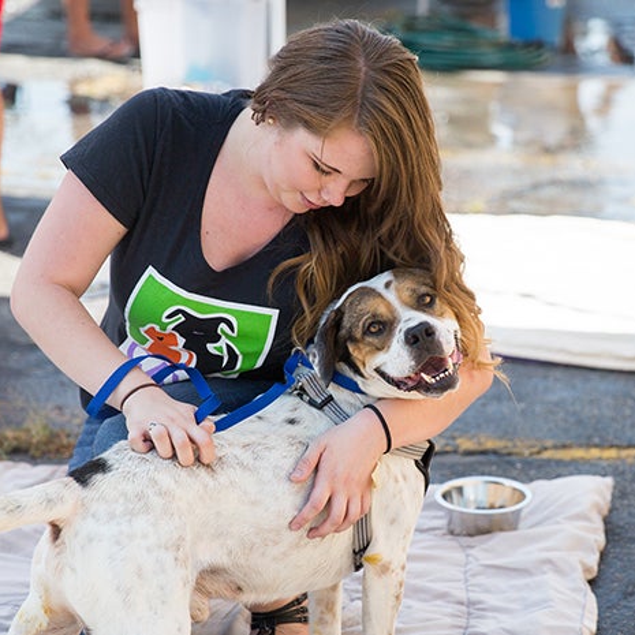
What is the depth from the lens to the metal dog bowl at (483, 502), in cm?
402.7
